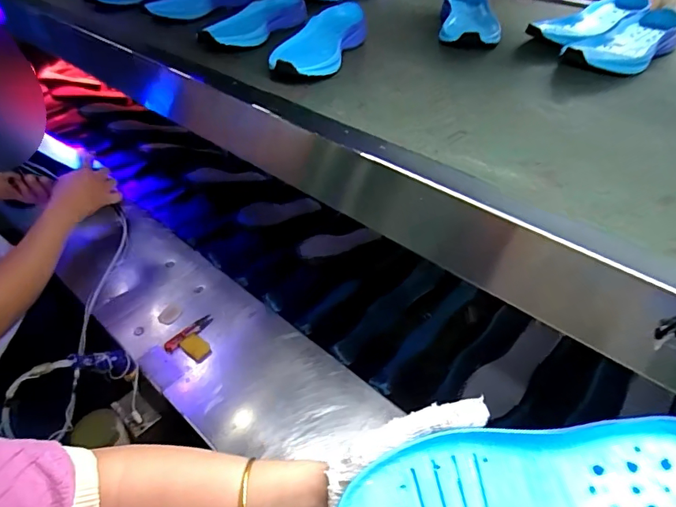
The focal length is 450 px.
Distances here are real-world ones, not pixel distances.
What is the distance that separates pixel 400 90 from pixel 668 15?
519 mm

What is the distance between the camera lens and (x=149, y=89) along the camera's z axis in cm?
75.6

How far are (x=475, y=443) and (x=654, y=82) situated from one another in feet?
2.09

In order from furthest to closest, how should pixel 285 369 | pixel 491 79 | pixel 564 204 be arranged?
pixel 285 369 > pixel 491 79 > pixel 564 204

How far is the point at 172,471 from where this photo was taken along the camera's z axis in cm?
34.1

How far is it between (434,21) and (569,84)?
1.088 ft

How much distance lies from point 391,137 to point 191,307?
21.79 inches

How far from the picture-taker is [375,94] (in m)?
0.64

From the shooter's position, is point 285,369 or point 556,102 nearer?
point 556,102

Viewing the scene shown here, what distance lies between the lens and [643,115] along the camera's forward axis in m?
0.60

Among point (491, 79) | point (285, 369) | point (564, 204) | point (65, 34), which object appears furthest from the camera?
point (65, 34)

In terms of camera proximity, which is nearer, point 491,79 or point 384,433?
point 384,433

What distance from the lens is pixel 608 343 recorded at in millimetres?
796

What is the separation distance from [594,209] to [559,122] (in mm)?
198

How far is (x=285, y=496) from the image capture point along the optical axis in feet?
1.08

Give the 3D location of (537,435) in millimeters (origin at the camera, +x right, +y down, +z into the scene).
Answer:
(133, 121, 310)

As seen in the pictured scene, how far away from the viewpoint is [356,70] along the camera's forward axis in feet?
2.29

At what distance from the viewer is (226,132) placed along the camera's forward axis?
0.65 meters

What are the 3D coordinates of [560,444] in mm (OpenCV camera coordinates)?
(148, 128, 311)

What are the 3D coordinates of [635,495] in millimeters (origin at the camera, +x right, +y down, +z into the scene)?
(186, 152, 294)

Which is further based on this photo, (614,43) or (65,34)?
(65,34)

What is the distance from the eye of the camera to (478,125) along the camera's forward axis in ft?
1.85

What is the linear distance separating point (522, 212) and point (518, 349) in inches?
18.29
